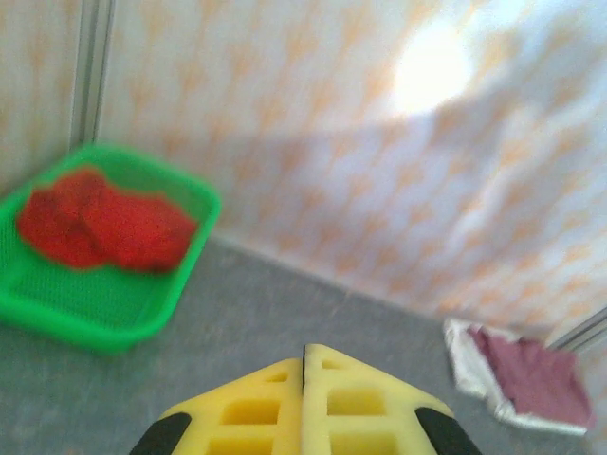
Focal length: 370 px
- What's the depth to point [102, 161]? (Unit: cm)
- 66.9 centimeters
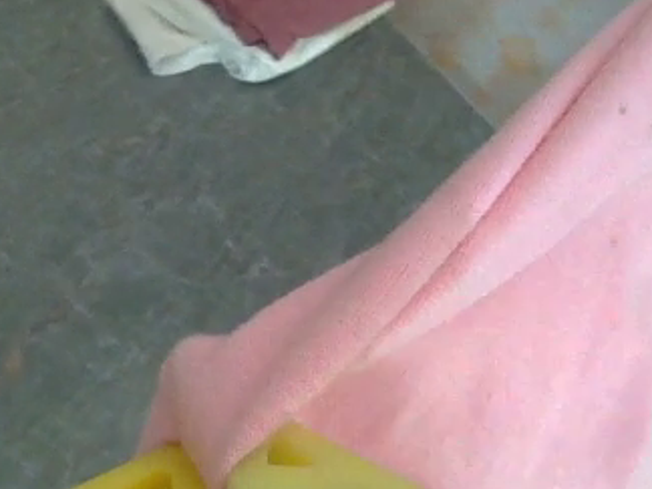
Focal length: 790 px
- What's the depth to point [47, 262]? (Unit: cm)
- 54.8 centimeters
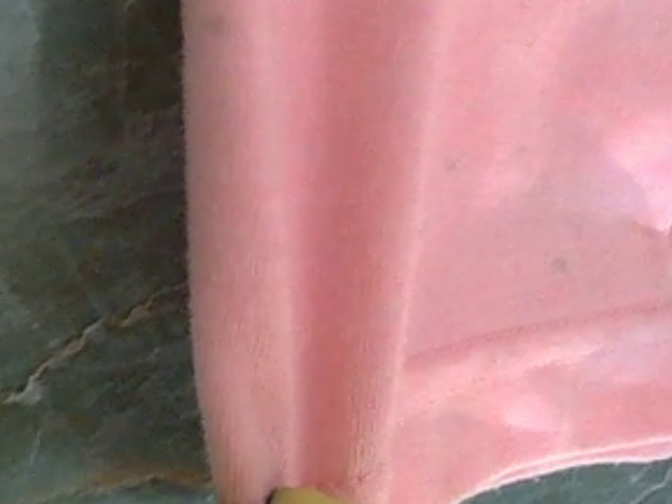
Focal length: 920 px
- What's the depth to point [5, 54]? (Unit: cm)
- 9.5 centimeters
